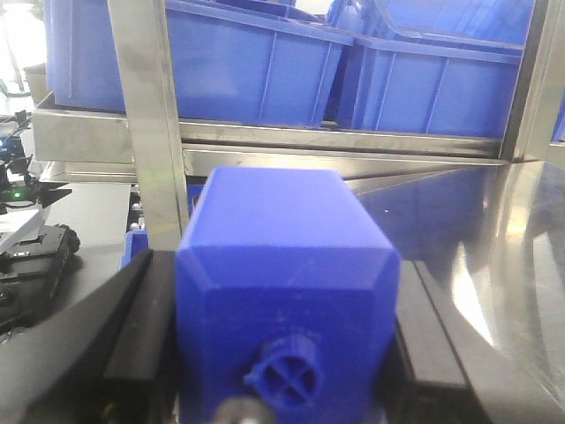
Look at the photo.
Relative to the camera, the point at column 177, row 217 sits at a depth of 0.633 meters.
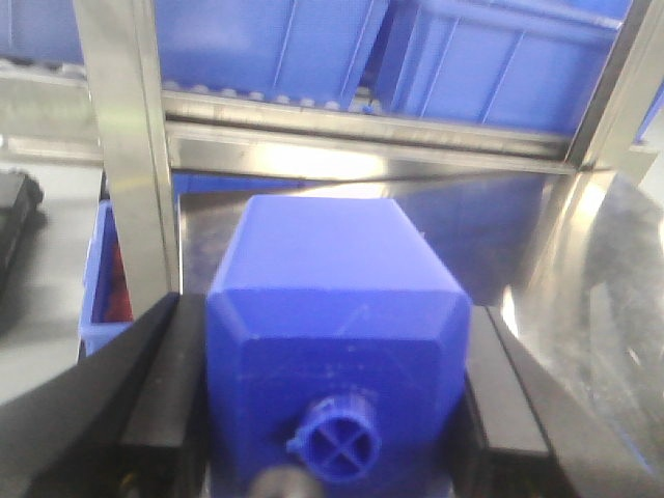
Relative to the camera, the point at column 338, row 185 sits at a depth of 0.634 meters.
